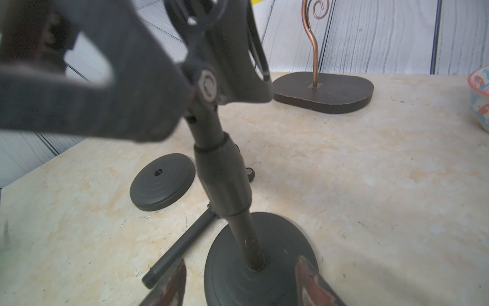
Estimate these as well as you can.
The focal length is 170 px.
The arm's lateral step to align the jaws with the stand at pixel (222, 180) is 0.010 m to the left.
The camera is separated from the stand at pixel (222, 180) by 0.079 m.
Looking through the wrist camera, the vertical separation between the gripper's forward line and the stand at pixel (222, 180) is 0.046 m up.
